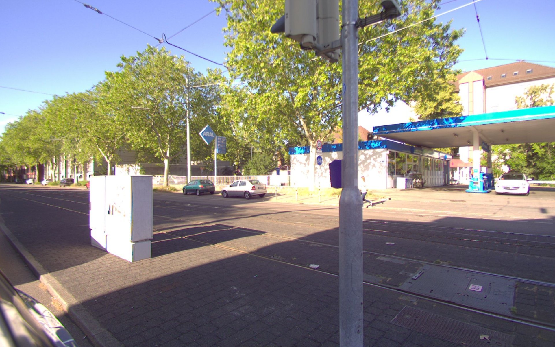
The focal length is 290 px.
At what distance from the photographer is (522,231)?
7043 mm

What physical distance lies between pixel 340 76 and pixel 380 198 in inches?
671

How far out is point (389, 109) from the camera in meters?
20.7

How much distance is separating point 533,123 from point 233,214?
20710 mm

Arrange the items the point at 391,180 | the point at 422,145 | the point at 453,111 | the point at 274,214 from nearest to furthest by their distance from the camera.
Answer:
the point at 274,214
the point at 391,180
the point at 422,145
the point at 453,111

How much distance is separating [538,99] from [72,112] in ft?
236

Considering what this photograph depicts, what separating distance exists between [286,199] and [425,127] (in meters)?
11.1

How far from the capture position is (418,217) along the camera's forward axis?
10.2m

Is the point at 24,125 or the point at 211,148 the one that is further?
the point at 24,125

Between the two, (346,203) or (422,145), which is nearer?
(346,203)

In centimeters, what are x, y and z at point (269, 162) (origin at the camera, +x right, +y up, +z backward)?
(-41, 111, -3295)

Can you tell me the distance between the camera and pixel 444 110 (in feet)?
171

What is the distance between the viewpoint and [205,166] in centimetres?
5147

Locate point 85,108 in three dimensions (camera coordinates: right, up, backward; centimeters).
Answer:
(-2782, 931, -4274)

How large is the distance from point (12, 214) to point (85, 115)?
30958 millimetres

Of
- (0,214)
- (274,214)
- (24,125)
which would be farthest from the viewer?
(24,125)

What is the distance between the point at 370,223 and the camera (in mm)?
8428

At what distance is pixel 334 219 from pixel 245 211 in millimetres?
3904

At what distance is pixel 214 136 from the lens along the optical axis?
31325mm

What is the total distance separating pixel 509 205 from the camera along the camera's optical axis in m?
13.9

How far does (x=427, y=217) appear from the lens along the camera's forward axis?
10109 millimetres

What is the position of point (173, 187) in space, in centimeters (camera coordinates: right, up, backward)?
(-1248, -178, -3623)
